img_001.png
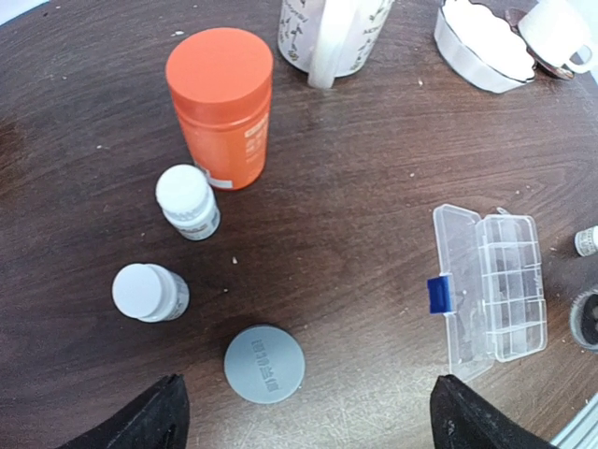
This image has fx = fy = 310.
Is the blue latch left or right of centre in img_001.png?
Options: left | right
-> right
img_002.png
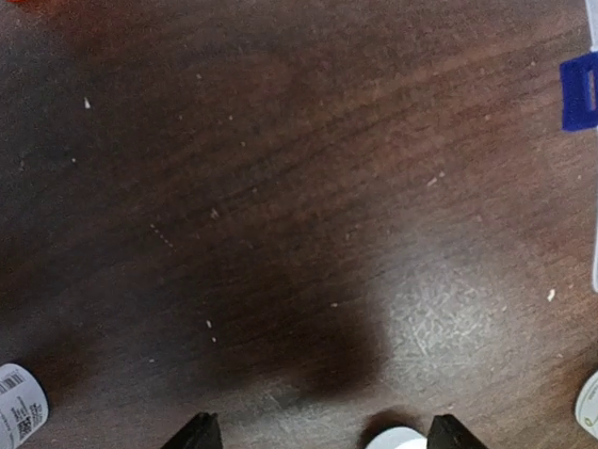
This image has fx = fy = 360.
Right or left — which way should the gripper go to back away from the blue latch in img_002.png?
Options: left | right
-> left
